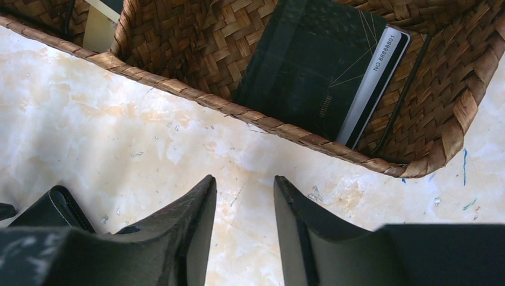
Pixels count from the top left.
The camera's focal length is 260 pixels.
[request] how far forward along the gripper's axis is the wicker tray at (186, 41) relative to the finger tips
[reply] Roughly 9 centimeters.
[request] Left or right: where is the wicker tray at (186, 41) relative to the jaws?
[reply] Left.
